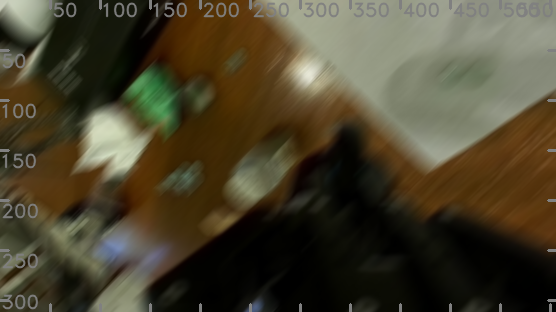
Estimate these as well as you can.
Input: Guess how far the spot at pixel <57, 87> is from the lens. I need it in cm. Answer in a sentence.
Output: That's 42.8 cm.
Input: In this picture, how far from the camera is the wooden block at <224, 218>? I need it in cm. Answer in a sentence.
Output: I'd estimate 49.4 cm.
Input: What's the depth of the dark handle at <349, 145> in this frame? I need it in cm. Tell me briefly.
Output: Looks like 14.9 cm.
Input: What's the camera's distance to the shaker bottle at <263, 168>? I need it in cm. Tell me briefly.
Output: 34.2 cm.
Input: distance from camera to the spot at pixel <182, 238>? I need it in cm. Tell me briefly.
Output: 59.1 cm or so.
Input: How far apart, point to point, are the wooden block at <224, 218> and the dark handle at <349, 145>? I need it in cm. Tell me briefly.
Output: Best guess: 37.8 cm.
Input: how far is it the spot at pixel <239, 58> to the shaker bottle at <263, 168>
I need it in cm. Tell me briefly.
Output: Approximately 14.0 cm.
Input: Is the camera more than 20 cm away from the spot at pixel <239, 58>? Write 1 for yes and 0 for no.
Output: 1
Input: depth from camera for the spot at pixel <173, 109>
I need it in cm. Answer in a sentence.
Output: It's roughly 42.6 cm from the lens.
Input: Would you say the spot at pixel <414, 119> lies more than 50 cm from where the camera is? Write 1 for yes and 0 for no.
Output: 0
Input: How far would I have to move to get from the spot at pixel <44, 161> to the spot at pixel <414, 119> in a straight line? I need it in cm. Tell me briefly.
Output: Approximately 66.6 cm.
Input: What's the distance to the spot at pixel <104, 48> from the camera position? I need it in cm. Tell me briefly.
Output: Estimated at 36.5 cm.
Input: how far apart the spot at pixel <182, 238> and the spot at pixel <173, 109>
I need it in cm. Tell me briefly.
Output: 27.4 cm
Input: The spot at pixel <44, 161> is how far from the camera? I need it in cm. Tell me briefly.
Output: Roughly 62.2 cm.
